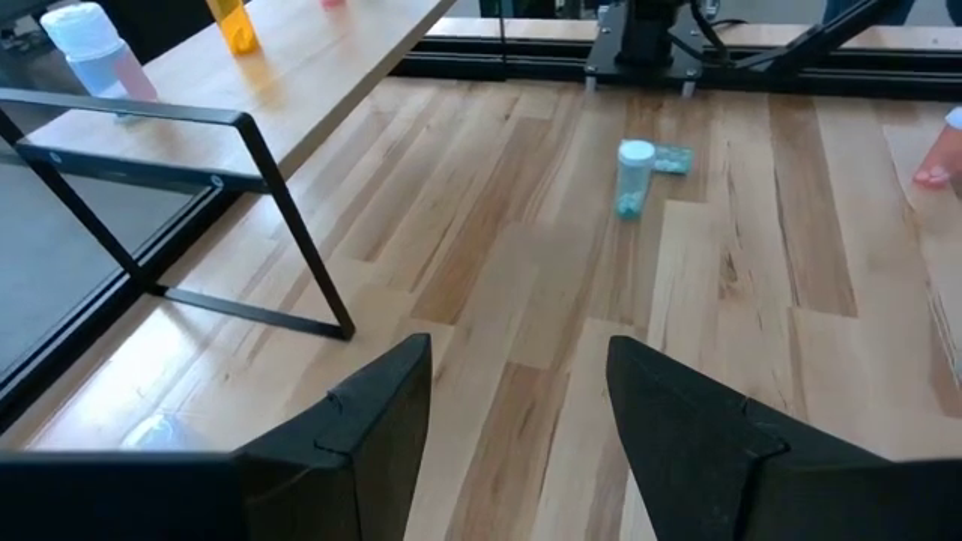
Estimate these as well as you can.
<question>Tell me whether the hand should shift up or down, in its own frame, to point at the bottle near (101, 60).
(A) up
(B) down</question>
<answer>A</answer>
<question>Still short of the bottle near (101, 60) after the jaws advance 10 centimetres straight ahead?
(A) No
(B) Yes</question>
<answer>B</answer>
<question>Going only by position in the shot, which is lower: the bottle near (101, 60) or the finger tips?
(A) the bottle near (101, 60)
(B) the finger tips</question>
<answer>B</answer>
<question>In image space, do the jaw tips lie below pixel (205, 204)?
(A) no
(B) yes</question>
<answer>B</answer>
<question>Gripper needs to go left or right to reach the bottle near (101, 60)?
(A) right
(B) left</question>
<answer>B</answer>
